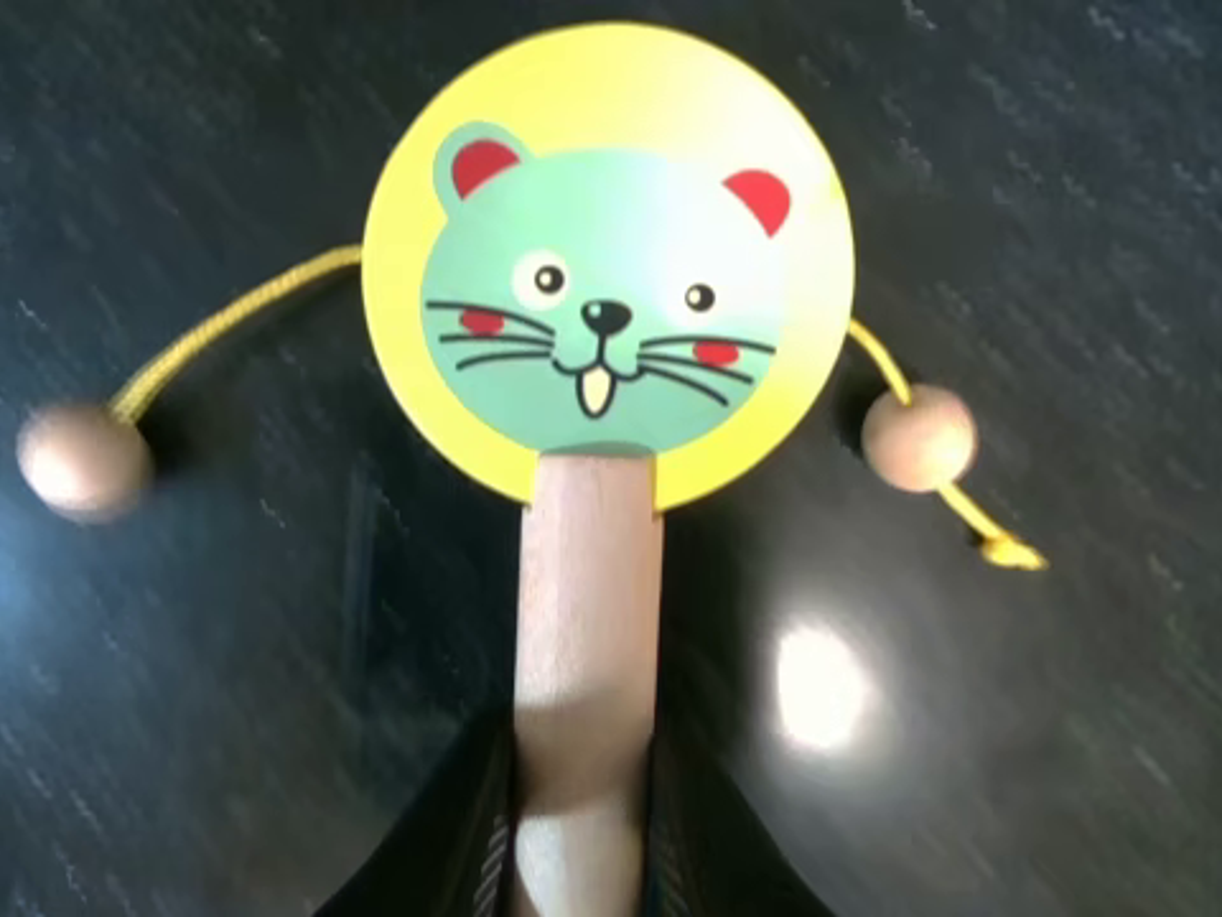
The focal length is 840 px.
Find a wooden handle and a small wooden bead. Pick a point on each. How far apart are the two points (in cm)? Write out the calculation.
Wooden handle: pixel (594, 531), depth ≈ 8.2 cm
Small wooden bead: pixel (922, 431), depth ≈ 9.1 cm
Difference across the image ≈ 3.8 cm
Depth difference = 9.1 - 8.2 = 0.9 cm
Distance = sqrt(difference across the image^2 + depth difference^2) = sqrt(3.8^2 + 0.9^2) = 3.9 cm
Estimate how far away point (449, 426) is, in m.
0.083
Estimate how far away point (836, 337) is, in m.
0.083
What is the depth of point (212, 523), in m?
0.099
